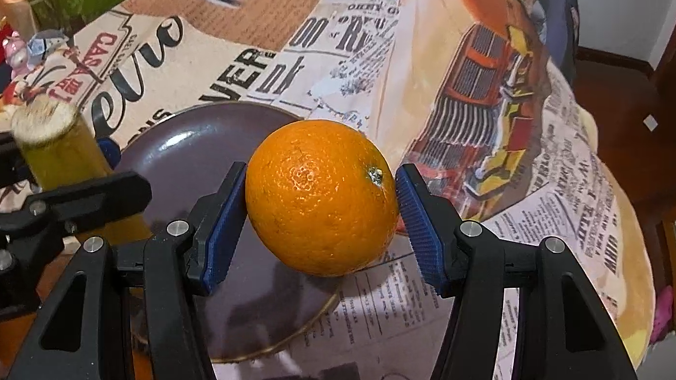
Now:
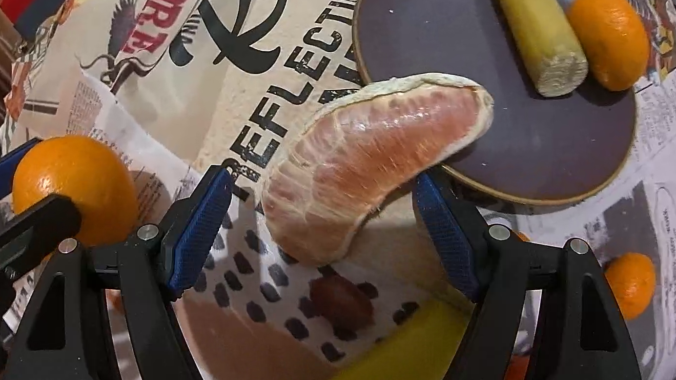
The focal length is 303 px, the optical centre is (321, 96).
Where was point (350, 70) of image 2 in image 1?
hidden
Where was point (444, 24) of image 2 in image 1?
[167, 191]
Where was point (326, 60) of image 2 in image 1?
hidden
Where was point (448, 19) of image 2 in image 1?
[173, 187]
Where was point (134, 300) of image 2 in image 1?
on the gripper
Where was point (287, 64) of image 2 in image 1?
hidden
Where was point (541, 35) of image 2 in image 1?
hidden
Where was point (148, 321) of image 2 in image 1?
on the gripper
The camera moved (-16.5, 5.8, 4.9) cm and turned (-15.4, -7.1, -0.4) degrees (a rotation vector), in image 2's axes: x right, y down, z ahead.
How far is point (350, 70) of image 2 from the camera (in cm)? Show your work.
Match in image 1: hidden, so can't triangulate
Estimated depth ≈ 16.8 cm
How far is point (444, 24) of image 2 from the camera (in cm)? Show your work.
Match in image 1: (167, 191)
Lens distortion: too large to triangulate
Estimated depth ≈ 17.2 cm
